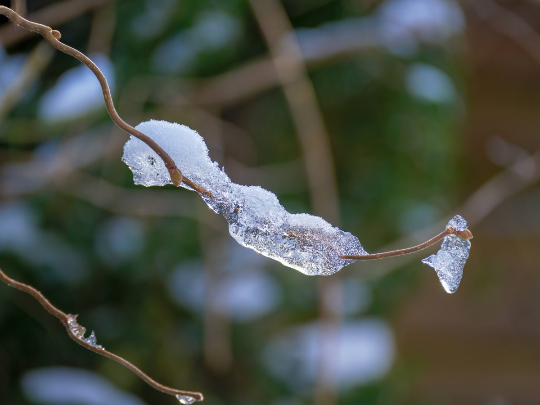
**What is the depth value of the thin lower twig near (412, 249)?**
22.7 cm

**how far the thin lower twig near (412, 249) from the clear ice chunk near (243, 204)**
5.5 cm

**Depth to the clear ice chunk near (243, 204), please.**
25.0 cm

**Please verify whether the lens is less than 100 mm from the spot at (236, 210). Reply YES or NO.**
NO

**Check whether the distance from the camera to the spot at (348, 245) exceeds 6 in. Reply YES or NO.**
YES

